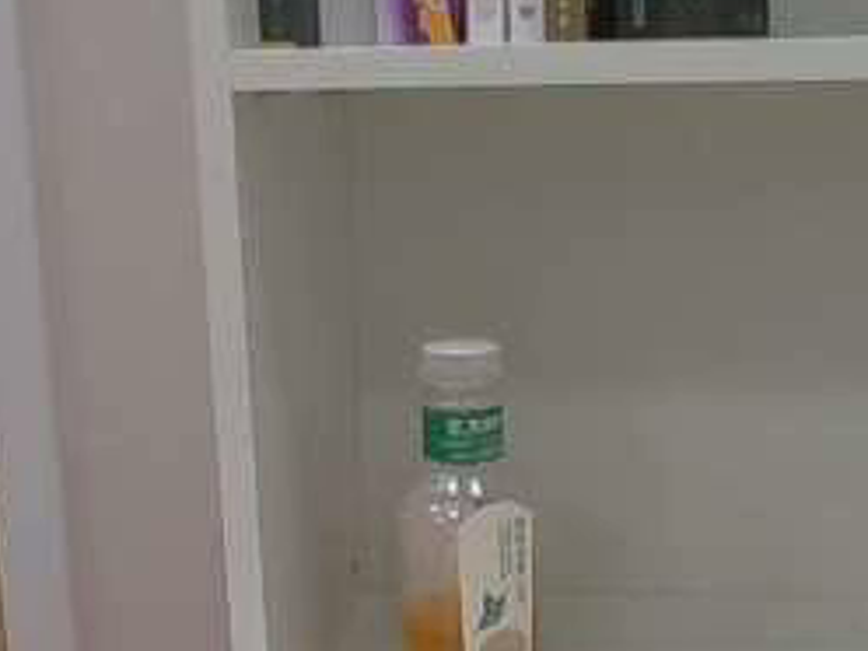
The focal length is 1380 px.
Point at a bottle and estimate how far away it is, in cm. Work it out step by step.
Location: (467, 537)
Edges: (400, 545), (533, 542)
Apparent span = √((533 − 400)² + (545 − 542)²) = 133 px
Real span ≈ 6.7 cm
Depth = focal length × real span ÷ apparent span = 1380 × 6.7 ÷ 133 = 69.5 cm
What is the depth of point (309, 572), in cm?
77.6
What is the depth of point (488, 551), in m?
0.679
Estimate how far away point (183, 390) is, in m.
0.921
